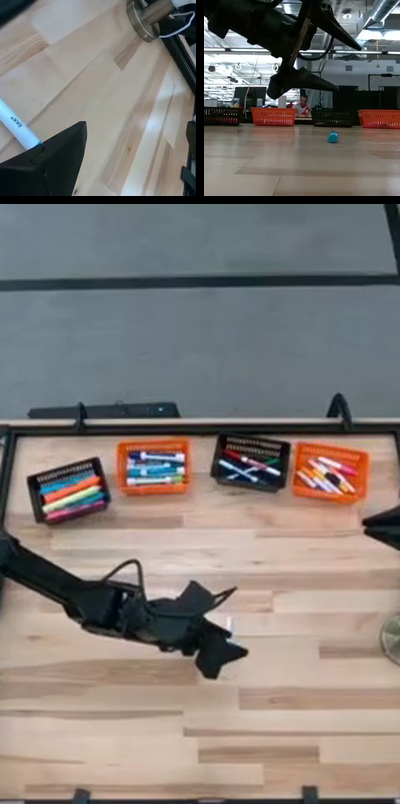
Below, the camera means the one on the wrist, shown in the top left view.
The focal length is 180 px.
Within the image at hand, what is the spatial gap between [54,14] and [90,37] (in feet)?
0.178

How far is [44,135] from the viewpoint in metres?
0.172

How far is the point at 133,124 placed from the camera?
0.856 ft

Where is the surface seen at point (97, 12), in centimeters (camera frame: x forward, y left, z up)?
(28.3, 0.0, 13.5)

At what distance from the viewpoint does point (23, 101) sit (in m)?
0.169

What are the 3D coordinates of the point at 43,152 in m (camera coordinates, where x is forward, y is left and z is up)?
(0.070, 0.020, -0.021)

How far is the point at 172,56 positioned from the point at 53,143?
0.444m

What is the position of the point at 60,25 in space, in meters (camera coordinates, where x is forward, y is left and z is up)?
(0.224, 0.045, 0.088)

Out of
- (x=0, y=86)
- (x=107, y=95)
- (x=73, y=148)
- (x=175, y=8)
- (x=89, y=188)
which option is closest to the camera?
(x=73, y=148)

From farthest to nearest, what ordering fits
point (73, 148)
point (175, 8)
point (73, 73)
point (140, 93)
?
1. point (175, 8)
2. point (140, 93)
3. point (73, 73)
4. point (73, 148)

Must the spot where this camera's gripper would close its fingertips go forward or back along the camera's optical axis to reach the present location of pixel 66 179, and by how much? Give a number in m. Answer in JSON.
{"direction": "back", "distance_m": 0.027}

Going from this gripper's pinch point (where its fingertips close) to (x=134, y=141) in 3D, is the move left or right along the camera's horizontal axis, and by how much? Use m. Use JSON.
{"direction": "right", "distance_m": 0.027}

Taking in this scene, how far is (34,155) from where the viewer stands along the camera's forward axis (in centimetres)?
6.8

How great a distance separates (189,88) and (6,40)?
453mm

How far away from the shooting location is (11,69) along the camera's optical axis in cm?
17.1

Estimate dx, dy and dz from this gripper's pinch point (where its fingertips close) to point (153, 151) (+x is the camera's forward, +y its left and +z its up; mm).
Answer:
(167, -65, -67)

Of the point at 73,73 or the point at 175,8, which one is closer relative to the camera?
the point at 73,73

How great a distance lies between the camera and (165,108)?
342 mm

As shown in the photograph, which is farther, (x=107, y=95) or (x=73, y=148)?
(x=107, y=95)

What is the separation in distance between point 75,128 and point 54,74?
0.383 ft

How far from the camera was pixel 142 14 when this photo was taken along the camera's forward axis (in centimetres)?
35.3

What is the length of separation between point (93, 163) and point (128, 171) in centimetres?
5.9

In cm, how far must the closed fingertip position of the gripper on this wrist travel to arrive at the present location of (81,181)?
10.7

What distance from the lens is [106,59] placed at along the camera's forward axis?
263 millimetres

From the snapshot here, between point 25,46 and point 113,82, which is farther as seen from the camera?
point 113,82

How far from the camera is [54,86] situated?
194 millimetres

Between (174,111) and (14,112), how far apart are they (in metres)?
0.316
